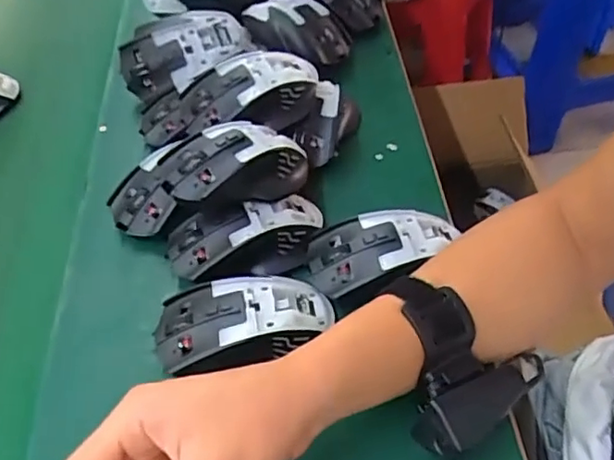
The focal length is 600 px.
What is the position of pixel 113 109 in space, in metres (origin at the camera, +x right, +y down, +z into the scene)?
(-0.201, -0.125, 0.625)

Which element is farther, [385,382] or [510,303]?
[510,303]

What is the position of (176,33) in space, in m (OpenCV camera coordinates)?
(-0.121, -0.181, 0.554)

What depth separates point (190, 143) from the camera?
0.437 meters

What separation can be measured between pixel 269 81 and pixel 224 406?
28.4 centimetres

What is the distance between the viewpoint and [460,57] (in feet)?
5.555

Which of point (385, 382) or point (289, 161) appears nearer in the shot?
point (385, 382)

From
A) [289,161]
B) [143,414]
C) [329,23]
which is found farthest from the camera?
[329,23]

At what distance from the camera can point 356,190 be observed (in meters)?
0.496

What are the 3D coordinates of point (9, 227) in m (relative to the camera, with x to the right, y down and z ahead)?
(-0.367, -0.003, 0.744)

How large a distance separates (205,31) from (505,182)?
776mm

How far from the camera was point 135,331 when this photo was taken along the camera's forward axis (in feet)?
1.382

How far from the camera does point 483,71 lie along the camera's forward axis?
5.954 ft

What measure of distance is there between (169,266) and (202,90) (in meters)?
0.150

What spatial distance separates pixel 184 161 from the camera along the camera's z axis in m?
0.426

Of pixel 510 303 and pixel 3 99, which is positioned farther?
pixel 3 99

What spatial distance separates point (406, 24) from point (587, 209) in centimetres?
107.2

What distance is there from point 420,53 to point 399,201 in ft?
3.780

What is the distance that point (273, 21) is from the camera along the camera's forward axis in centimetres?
57.7

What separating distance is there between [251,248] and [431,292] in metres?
0.139

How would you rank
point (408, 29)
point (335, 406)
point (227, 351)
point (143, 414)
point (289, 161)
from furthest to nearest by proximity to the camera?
point (408, 29)
point (289, 161)
point (227, 351)
point (335, 406)
point (143, 414)

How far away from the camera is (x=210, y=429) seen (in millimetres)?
270

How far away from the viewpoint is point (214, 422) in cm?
27.0
